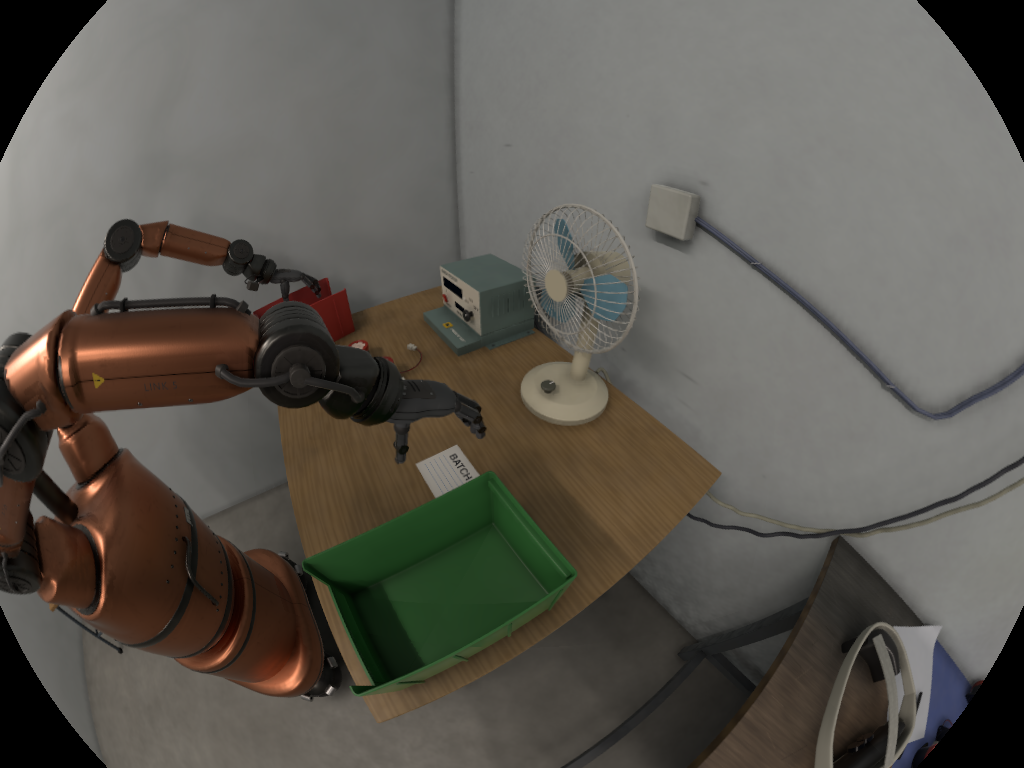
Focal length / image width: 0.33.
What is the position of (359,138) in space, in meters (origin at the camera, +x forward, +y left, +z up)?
(0.754, 0.462, 0.743)

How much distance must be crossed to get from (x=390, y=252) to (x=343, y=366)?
0.961 metres

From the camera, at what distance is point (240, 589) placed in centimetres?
49.3

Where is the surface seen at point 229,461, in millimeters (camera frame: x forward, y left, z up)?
(1030, 1180, -324)

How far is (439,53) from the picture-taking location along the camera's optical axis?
2.254ft

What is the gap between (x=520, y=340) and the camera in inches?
30.79

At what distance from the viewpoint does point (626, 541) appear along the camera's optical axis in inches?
16.28

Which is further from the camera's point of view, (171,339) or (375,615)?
(375,615)

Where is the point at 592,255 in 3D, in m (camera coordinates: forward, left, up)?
(0.469, -0.120, 0.192)

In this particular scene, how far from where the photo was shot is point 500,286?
0.690 meters

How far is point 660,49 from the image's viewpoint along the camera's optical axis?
1.051 ft

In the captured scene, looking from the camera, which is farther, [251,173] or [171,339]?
[251,173]

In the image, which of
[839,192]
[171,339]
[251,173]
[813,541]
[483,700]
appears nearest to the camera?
[171,339]

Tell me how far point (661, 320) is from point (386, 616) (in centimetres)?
66.7

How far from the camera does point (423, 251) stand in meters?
1.119

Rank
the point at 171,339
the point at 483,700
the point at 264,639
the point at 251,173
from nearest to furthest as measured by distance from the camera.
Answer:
the point at 171,339 → the point at 264,639 → the point at 251,173 → the point at 483,700

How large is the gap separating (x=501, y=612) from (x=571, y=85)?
924mm

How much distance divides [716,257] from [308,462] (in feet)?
2.531

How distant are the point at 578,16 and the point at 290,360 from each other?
80.6 centimetres

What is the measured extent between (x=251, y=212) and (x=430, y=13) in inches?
33.31

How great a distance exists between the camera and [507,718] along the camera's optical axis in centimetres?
65.1

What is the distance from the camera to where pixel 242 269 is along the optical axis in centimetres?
57.3

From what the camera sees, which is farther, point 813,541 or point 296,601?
point 296,601
